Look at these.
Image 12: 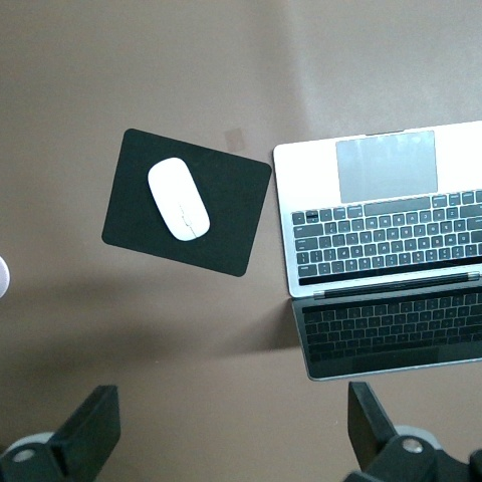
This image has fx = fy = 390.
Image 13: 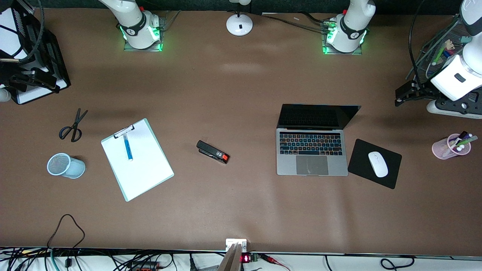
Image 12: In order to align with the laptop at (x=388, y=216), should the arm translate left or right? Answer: right
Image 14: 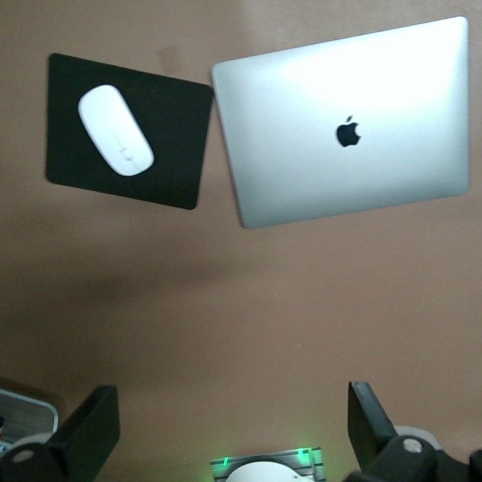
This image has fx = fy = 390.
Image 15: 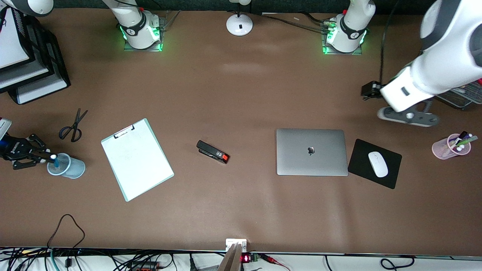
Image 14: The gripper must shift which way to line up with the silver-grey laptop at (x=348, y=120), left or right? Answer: right
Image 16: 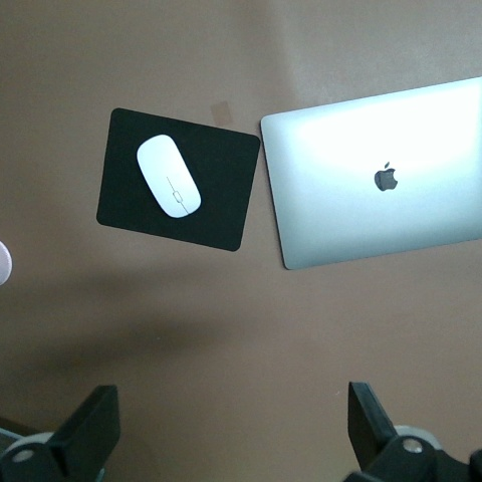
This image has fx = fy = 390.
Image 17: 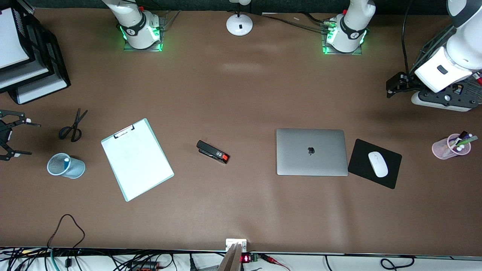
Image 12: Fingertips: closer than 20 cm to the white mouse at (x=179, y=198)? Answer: no
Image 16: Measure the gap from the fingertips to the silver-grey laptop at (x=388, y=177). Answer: 42.8 cm
